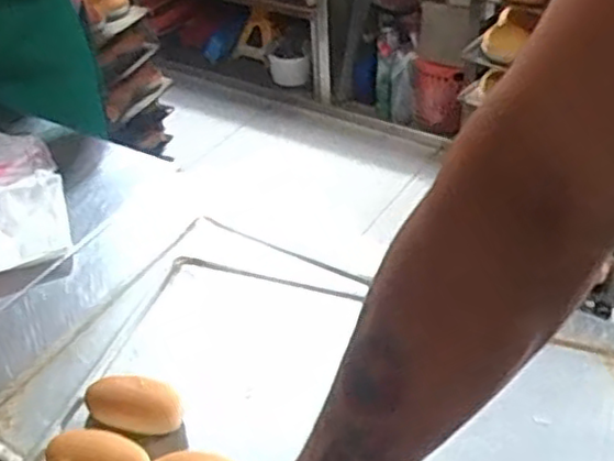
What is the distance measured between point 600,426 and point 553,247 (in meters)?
0.317

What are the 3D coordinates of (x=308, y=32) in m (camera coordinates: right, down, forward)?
(0.003, -0.562, 2.133)

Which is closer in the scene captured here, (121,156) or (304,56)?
(121,156)

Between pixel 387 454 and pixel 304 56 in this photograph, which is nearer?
pixel 387 454

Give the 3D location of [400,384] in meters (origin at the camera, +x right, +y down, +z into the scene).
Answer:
(0.046, 0.076, 0.381)

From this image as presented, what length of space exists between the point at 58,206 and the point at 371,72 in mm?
1485

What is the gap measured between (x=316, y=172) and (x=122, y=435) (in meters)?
1.499

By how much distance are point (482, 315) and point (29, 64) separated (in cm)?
95.8

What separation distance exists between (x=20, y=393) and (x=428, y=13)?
1582 mm

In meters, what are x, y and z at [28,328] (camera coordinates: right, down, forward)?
(-0.274, 0.096, 0.743)

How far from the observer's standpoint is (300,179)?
2065 mm

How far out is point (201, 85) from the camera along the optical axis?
85.89 inches

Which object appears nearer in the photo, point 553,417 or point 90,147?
point 553,417

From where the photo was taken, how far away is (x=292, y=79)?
2296mm

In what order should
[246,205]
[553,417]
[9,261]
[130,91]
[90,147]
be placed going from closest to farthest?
1. [553,417]
2. [9,261]
3. [90,147]
4. [130,91]
5. [246,205]

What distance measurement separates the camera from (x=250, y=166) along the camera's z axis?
2099 millimetres

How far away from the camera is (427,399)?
37.8 centimetres

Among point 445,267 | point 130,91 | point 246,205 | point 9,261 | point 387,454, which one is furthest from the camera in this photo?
point 246,205

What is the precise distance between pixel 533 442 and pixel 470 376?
0.822ft

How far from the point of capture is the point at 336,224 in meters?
1.924

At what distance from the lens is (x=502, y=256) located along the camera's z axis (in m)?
0.345

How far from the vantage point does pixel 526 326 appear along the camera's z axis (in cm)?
36.4

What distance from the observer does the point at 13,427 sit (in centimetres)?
62.9
